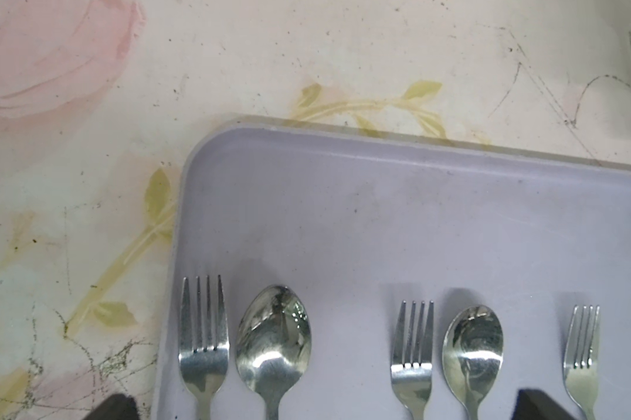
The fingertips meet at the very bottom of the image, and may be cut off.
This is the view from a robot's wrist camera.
Gripper tips nearest to the fork near (202, 330) or the spoon near (272, 355)? Reply in plain English. -> The nearer one: the spoon.
